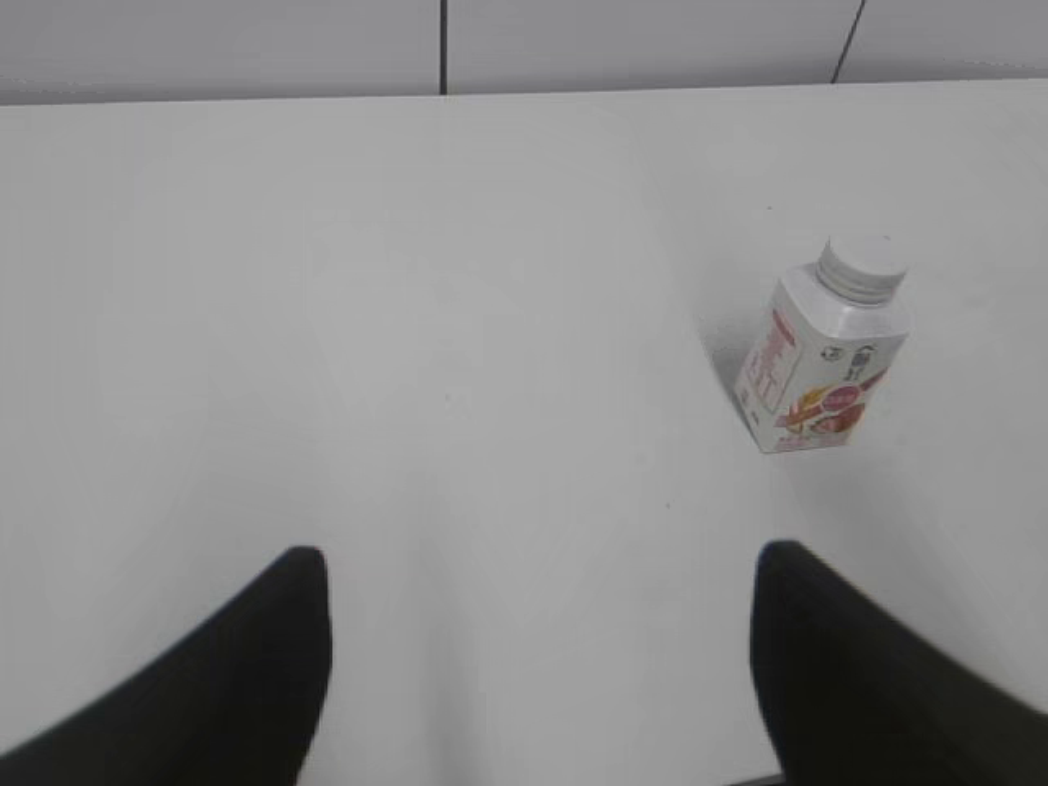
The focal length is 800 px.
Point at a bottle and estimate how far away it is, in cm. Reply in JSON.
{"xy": [822, 367], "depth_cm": 40.6}
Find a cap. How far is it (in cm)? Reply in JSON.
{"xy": [863, 267], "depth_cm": 38.2}
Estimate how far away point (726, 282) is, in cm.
56.0
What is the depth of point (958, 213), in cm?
63.7
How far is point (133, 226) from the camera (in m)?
0.563
